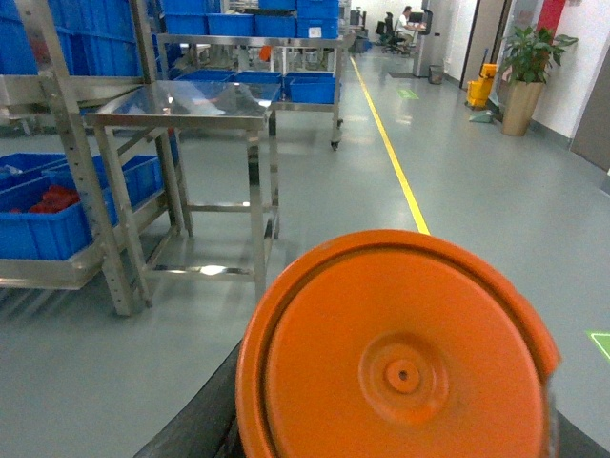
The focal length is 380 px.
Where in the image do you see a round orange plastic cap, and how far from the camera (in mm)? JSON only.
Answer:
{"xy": [396, 358], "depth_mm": 71}

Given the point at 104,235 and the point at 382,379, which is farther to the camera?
the point at 104,235

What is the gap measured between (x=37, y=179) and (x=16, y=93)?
0.682 meters

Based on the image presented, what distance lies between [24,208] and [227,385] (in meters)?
1.751

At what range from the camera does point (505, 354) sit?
6.8 centimetres

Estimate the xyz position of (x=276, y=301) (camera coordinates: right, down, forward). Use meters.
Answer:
(-0.006, 0.012, 0.069)

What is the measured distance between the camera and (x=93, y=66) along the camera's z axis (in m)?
1.372

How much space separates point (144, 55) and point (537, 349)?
1.852 meters

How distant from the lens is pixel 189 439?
0.064 metres

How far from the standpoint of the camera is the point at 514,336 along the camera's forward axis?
0.068m

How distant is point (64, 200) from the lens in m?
1.492

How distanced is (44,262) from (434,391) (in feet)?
4.705

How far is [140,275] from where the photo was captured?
147.8 centimetres

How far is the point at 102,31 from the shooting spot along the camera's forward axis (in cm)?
139.8

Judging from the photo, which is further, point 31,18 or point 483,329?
point 31,18

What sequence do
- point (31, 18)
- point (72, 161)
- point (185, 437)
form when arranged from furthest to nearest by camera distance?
point (72, 161) > point (31, 18) > point (185, 437)

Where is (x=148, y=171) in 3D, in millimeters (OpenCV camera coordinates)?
(-803, -324, 1876)

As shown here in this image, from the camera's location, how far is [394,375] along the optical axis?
0.232ft
